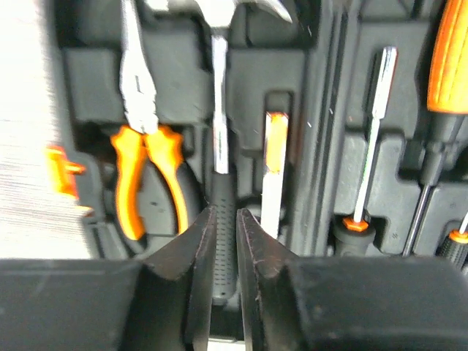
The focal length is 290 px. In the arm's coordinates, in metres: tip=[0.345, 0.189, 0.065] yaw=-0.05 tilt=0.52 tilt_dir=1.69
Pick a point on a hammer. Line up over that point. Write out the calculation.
Hammer: at (216, 11)
Where the gripper would land: (232, 187)
Gap right in the picture ≈ -0.007 m
Gap up in the picture ≈ 0.098 m
Picture right, in the arm's axes = (cos(yaw), sin(yaw)) = (cos(-0.05), sin(-0.05)) = (0.999, -0.050)
Picture up, in the arm's axes = (-sin(yaw), cos(yaw)) = (0.050, 0.999)
Move = gap right × picture right + gap up × picture up = -0.007 × (0.999, -0.050) + 0.098 × (0.050, 0.999) = (-0.002, 0.098) m
Goal = tip + move = (0.345, 0.189) + (-0.002, 0.098) = (0.343, 0.287) m
Length of the move = √((-0.002)² + 0.098²) = 0.098 m
Already lined up (within 0.02 m)? 0.098 ≥ 0.02, so no
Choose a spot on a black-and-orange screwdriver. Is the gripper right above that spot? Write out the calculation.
Black-and-orange screwdriver: at (447, 96)
Where the gripper would land: (232, 187)
Gap right in the picture ≈ 0.108 m
Gap up in the picture ≈ 0.057 m
Picture right, in the arm's axes = (cos(yaw), sin(yaw)) = (cos(-0.05), sin(-0.05)) = (0.999, -0.050)
Picture up, in the arm's axes = (-sin(yaw), cos(yaw)) = (0.050, 0.999)
Move = gap right × picture right + gap up × picture up = 0.108 × (0.999, -0.050) + 0.057 × (0.050, 0.999) = (0.111, 0.052) m
Goal = tip + move = (0.345, 0.189) + (0.111, 0.052) = (0.456, 0.241) m
Length of the move = √(0.111² + 0.052²) = 0.123 m
Lined up (within 0.02 m)? 0.123 ≥ 0.02, so no
